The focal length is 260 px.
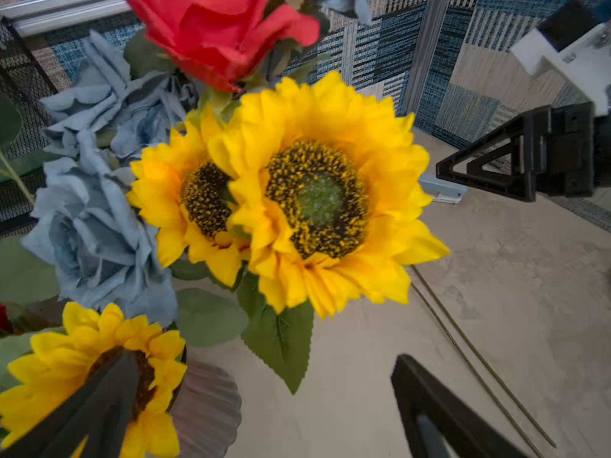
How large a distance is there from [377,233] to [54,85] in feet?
1.618

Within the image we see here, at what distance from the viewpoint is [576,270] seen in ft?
1.586

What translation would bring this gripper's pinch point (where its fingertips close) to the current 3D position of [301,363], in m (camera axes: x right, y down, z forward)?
(0.009, 0.037, 0.081)

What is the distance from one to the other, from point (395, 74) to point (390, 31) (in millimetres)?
109

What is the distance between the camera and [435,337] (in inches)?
16.13

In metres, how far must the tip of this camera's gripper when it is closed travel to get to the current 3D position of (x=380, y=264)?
0.055

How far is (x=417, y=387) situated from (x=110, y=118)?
7.78 inches

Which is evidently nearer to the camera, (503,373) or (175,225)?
(175,225)

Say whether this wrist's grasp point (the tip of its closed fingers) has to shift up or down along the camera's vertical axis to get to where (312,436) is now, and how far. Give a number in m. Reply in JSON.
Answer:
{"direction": "down", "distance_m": 0.197}

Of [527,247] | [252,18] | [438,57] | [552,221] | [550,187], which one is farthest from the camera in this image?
[438,57]

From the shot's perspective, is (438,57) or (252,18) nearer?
(252,18)

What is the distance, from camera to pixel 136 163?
11.5 cm

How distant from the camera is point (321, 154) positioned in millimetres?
111

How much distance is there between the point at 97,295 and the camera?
0.387 feet

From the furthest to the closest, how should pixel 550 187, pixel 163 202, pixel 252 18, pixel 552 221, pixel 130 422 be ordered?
pixel 552 221
pixel 550 187
pixel 163 202
pixel 252 18
pixel 130 422

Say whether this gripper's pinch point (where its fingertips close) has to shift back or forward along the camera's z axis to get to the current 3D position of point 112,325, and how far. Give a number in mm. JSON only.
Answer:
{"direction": "forward", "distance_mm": 22}

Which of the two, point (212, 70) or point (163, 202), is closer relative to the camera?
point (212, 70)

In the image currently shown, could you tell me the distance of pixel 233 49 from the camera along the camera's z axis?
0.090m

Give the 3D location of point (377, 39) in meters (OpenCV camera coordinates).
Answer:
(0.169, -0.430, 0.638)

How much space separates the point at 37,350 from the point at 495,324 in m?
0.521

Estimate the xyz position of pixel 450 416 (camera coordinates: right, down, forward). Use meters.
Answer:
(0.039, 0.048, 0.078)

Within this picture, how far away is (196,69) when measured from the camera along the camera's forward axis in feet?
0.318

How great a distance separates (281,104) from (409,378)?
10.2cm

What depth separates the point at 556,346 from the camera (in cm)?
41.0

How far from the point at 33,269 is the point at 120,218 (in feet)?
0.268

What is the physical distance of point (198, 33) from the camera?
88 mm

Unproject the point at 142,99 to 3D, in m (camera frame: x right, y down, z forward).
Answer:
(-0.107, -0.080, 0.153)
